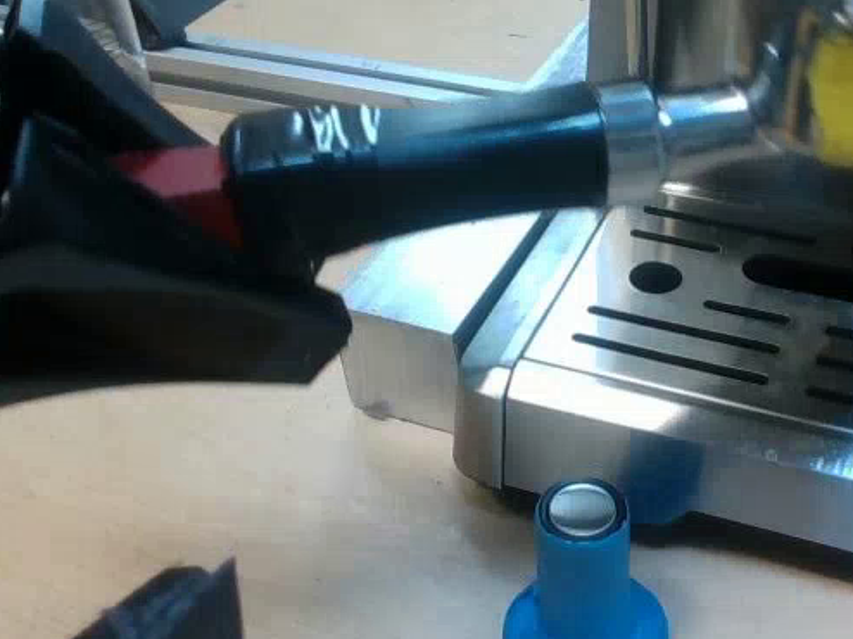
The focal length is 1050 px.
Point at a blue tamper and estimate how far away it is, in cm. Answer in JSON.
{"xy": [586, 608], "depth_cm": 29.2}
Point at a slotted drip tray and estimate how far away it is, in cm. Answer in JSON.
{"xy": [826, 342], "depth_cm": 34.6}
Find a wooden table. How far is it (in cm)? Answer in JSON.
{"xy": [341, 513], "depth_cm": 37.4}
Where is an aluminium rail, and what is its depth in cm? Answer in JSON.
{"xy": [341, 66], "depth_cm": 57.4}
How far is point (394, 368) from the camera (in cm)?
38.9
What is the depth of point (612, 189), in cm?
20.6
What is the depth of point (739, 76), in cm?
20.7
